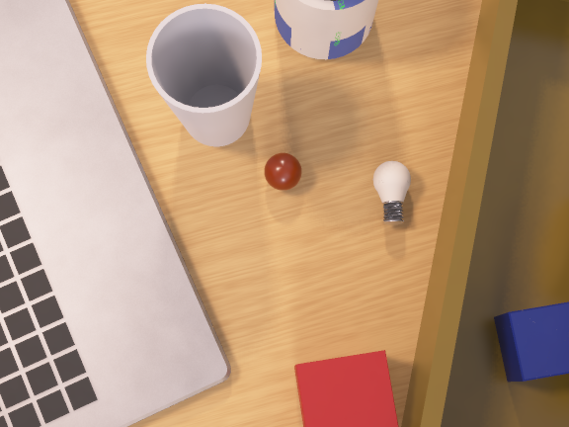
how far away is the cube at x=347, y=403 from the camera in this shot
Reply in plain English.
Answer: From where the picture was taken, the cube at x=347, y=403 is about 52.2 cm away.
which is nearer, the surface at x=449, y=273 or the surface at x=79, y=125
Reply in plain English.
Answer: In the depth comparison of the surface at x=449, y=273 and the surface at x=79, y=125, the closer one is the surface at x=449, y=273.
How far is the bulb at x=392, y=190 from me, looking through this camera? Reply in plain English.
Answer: The distance between the lens and the bulb at x=392, y=190 is 58.0 cm.
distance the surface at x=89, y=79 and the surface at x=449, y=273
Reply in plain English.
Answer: The segment joining the surface at x=89, y=79 and the surface at x=449, y=273 has a length of 27.7 cm.
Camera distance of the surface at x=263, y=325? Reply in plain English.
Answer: The distance from the camera to the surface at x=263, y=325 is 58.4 cm.
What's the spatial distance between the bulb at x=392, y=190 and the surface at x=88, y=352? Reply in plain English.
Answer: The vector from the bulb at x=392, y=190 to the surface at x=88, y=352 has a length of 22.3 cm.
